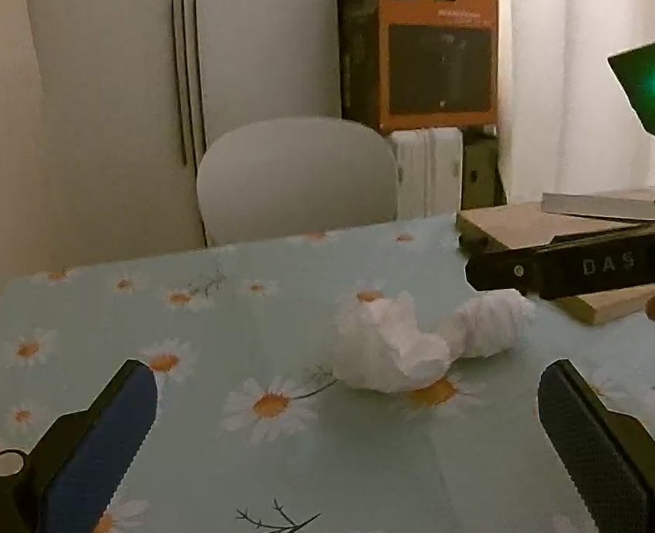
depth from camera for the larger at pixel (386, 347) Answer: Its depth is about 26.0 cm.
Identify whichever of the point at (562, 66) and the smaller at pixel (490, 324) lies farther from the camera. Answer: That would be the point at (562, 66).
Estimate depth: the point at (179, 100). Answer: Approximately 133.6 cm.
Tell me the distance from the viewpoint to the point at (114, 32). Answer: 118.1 cm.
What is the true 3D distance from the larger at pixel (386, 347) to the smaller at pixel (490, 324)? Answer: I get 9.4 cm.
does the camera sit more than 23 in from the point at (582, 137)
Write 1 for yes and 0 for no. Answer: 1
